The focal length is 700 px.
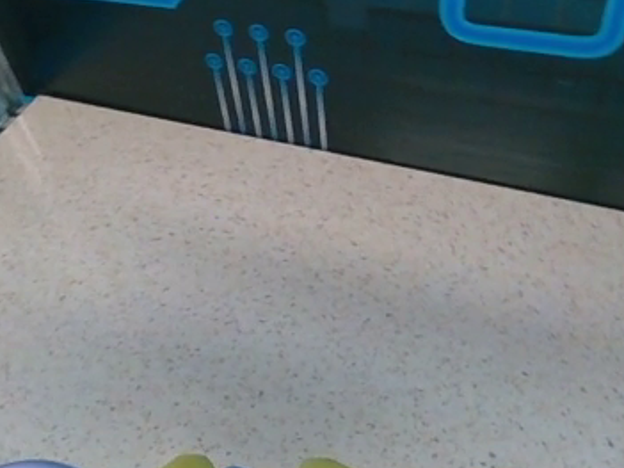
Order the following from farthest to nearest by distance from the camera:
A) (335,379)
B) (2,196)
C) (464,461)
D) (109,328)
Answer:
(2,196) → (109,328) → (335,379) → (464,461)

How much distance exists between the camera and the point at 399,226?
629mm

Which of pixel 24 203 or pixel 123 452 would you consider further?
pixel 24 203

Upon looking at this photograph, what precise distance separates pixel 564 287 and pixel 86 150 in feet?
1.63

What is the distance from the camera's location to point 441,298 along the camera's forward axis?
57.3 centimetres

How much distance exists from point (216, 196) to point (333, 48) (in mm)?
179

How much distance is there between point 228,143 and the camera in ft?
2.38

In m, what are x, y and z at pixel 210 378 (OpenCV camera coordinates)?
(-0.080, 0.113, 0.542)

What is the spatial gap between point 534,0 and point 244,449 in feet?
1.27

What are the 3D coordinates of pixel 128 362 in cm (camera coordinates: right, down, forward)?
(-15.0, 10.5, 55.8)

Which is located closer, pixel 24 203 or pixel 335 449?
pixel 335 449

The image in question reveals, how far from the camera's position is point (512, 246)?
0.60 m

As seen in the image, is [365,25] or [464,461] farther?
[365,25]

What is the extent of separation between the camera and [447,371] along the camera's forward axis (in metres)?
0.53

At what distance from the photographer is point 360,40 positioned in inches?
23.54

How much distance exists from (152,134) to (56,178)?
0.11 meters

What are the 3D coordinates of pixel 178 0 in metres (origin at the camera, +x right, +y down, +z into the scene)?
(-0.125, -0.218, 0.644)

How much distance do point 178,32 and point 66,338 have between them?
12.26 inches

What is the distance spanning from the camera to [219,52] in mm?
671

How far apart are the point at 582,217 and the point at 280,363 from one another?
289 millimetres

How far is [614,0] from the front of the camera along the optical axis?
0.50 m

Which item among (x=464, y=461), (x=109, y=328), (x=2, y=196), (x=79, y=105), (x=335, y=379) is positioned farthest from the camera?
(x=79, y=105)

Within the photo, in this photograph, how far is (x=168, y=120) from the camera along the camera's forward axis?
0.77 meters
